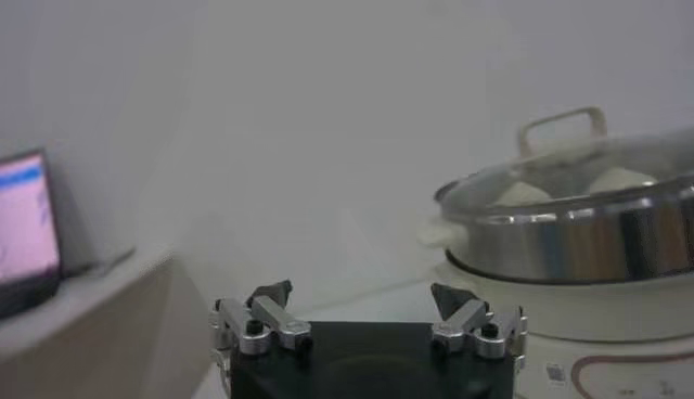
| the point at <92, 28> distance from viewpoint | 67 cm. |
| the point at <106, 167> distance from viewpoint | 71 cm. |
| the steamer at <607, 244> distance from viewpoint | 28 cm. |
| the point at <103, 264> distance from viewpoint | 70 cm. |
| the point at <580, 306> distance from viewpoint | 30 cm. |
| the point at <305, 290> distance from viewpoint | 74 cm. |
